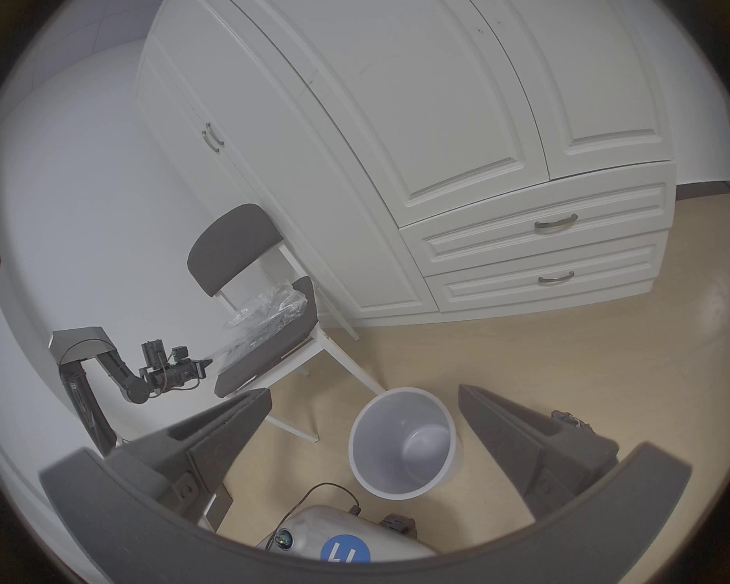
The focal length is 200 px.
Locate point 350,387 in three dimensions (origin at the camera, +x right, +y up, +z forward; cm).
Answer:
(-6.1, -39.9, 80.2)

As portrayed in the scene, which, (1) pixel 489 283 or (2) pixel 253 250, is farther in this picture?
(2) pixel 253 250

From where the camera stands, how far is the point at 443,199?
0.449m

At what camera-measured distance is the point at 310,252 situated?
0.764 metres

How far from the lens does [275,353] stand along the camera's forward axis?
0.449 meters

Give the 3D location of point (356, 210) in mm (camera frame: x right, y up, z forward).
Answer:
(-24, 235, 559)

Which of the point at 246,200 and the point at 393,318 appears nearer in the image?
the point at 246,200

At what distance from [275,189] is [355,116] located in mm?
361

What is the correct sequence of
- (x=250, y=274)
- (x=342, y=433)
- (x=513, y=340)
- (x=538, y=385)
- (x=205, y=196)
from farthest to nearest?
(x=250, y=274) > (x=205, y=196) > (x=342, y=433) > (x=513, y=340) > (x=538, y=385)

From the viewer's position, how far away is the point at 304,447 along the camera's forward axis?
67.6 cm

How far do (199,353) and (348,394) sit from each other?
2.654 feet

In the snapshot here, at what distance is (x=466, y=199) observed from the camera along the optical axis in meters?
0.428

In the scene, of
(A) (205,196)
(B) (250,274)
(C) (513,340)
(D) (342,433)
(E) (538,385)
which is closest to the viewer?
(E) (538,385)

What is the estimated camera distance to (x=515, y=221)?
406mm

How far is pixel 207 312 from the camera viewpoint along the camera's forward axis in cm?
91.8

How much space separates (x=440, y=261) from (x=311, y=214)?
428mm

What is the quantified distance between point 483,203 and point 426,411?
1.685 ft

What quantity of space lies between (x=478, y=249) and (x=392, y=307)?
41.9 cm

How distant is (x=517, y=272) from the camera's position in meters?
0.505

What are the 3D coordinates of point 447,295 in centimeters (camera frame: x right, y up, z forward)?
(28.4, -1.2, 67.0)

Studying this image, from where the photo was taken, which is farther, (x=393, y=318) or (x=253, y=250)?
(x=393, y=318)

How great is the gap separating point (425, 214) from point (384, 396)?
456mm

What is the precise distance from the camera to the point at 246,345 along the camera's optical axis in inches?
18.53
